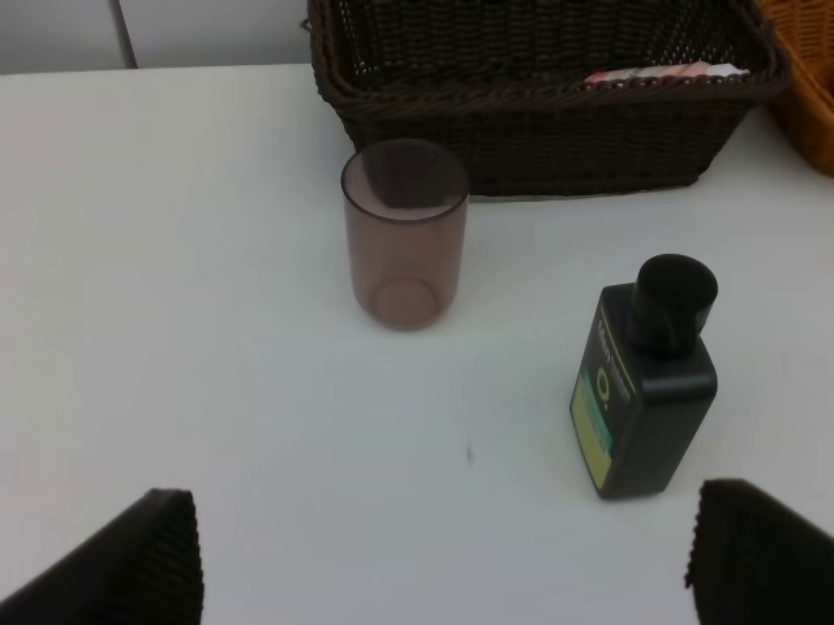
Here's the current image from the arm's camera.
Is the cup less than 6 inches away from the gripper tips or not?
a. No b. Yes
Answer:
a
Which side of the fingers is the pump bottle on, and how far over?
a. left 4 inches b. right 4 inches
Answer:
b
